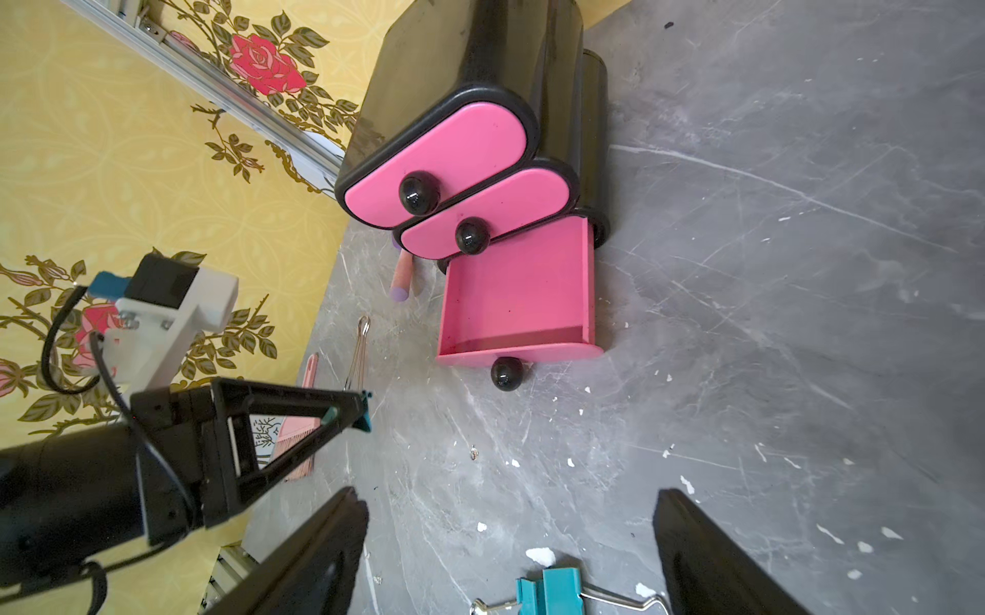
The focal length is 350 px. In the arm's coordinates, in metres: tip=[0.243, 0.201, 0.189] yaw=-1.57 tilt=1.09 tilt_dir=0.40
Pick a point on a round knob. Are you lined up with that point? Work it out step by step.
Round knob: at (418, 186)
Going straight down, the gripper lands at: (677, 510)
Error right in the image ≈ -0.097 m
Error up in the image ≈ 0.192 m
Image right, in the arm's axes = (cos(yaw), sin(yaw)) = (cos(-1.57), sin(-1.57)) = (0.001, -1.000)
Image up, in the arm's axes = (-sin(yaw), cos(yaw)) = (1.000, 0.001)
Move = error right × image right + error up × image up = -0.097 × (0.001, -1.000) + 0.192 × (1.000, 0.001) = (0.192, 0.097) m
New position = tip + move = (0.243, 0.201) + (0.192, 0.097) = (0.435, 0.298) m
Length of the move = √(0.192² + 0.097²) = 0.215 m
Lined up (within 0.02 m)? 0.215 ≥ 0.02, so no
